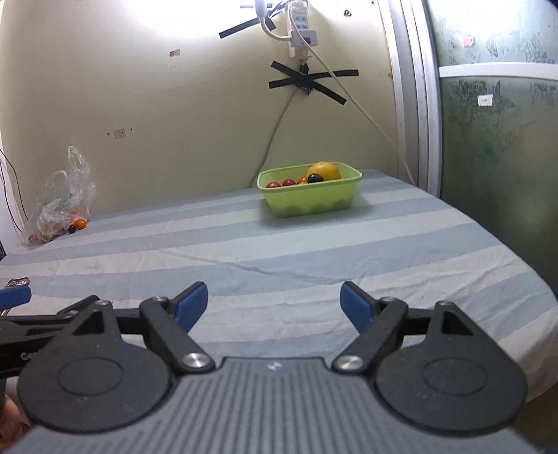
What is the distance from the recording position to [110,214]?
0.660 meters

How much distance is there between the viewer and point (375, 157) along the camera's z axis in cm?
67.0

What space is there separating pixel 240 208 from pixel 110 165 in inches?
17.44

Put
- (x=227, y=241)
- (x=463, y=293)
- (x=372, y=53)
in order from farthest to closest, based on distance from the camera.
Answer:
(x=372, y=53)
(x=227, y=241)
(x=463, y=293)

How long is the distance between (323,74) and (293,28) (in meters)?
0.143

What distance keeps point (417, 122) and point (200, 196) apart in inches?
24.52

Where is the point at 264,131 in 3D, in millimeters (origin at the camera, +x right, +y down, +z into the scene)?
(-19, -235, 630)

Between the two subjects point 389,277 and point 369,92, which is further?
point 369,92

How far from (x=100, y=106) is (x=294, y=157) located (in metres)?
0.570

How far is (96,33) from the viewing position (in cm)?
46.5

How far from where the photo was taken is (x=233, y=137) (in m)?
0.632

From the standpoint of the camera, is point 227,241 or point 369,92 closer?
point 227,241

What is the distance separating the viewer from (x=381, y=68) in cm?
56.8

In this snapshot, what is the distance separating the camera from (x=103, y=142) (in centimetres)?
60.3

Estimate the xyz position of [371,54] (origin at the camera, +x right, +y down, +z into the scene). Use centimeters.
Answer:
(26.6, -45.6, 55.2)

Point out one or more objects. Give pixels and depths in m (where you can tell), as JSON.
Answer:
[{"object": "clear plastic bag", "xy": [59, 202]}, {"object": "large yellow fruit", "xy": [324, 170], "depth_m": 0.448}, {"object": "small orange fruit", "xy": [80, 223], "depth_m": 0.578}, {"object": "striped cloth", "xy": [244, 251], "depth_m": 0.344}, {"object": "green basket", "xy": [310, 200], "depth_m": 0.406}]

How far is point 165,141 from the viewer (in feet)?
2.038

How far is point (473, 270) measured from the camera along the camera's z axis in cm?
22.4
